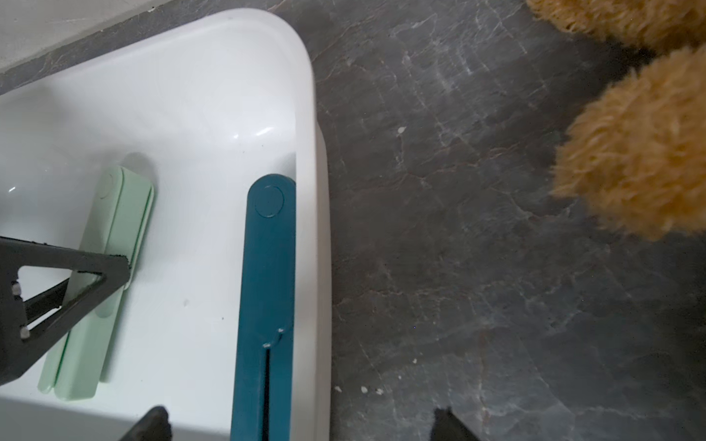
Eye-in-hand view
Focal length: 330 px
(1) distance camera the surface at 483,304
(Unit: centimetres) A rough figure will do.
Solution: 17 centimetres
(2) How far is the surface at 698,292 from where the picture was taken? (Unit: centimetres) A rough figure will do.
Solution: 15 centimetres
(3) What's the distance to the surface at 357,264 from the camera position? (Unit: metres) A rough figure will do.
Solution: 0.18 metres
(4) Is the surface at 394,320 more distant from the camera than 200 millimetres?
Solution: Nope
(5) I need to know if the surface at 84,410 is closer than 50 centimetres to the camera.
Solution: Yep
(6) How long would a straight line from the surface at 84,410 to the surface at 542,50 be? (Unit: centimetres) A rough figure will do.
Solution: 34 centimetres
